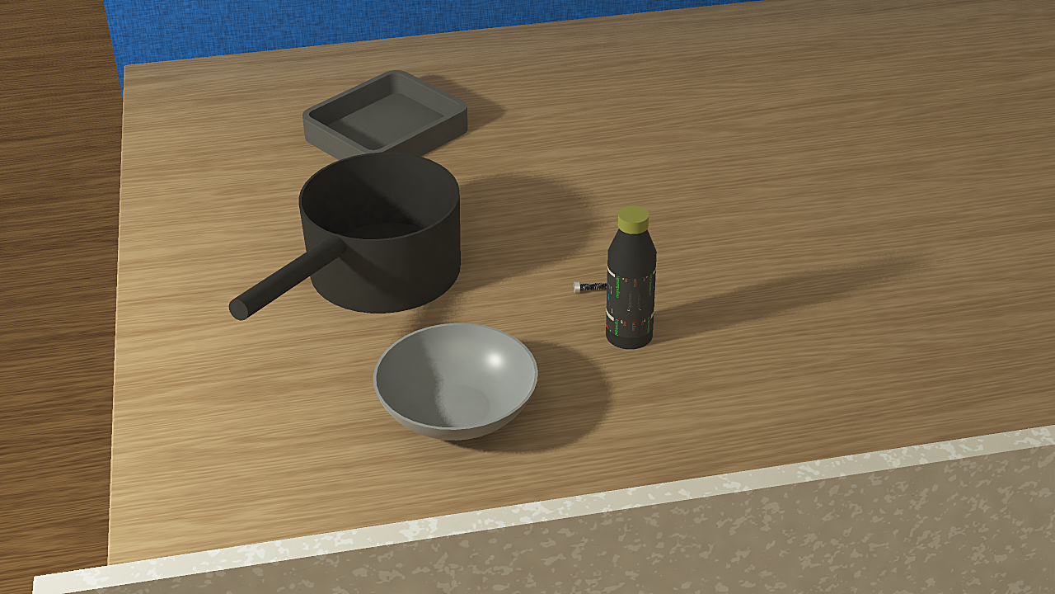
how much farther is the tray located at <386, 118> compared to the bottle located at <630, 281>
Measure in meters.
0.42
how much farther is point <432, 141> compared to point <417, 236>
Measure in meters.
0.30
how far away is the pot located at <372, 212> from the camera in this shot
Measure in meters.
1.71
